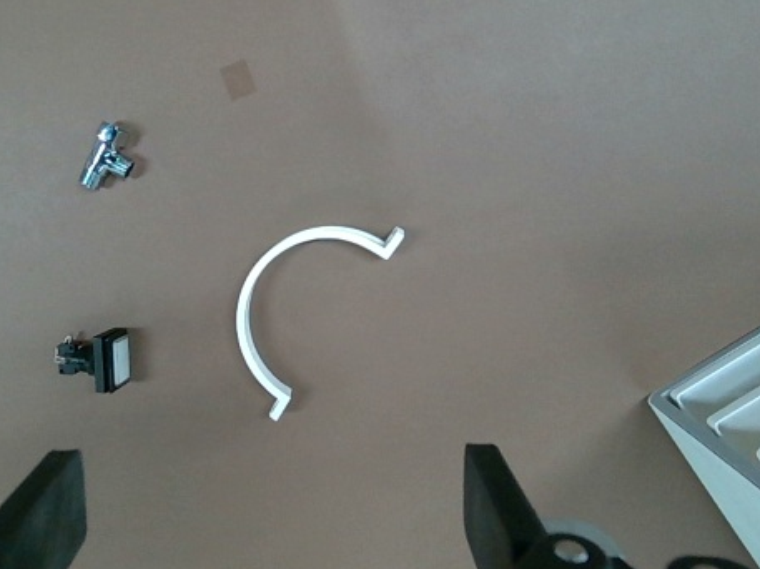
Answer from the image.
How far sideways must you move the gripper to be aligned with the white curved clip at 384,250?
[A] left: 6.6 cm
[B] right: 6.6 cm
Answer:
[B] right: 6.6 cm
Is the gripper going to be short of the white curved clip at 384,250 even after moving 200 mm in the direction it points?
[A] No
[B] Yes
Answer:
[B] Yes
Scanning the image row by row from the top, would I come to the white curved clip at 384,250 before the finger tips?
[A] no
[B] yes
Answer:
[B] yes
